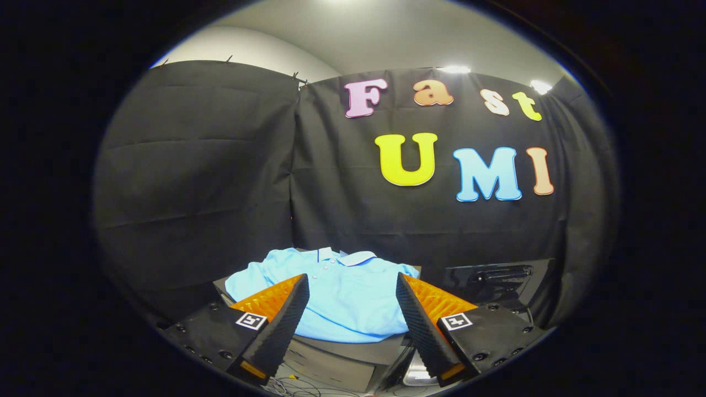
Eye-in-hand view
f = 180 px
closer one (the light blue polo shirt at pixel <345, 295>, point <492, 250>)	light blue polo shirt at pixel <345, 295>
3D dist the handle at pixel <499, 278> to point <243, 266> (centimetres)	100.4
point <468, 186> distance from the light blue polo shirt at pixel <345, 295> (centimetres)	80.5
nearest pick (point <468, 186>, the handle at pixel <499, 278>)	handle at pixel <499, 278>
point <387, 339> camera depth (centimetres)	17.6
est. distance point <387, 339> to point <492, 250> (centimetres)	85.6
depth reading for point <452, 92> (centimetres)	74.0
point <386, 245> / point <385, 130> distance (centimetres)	70.3
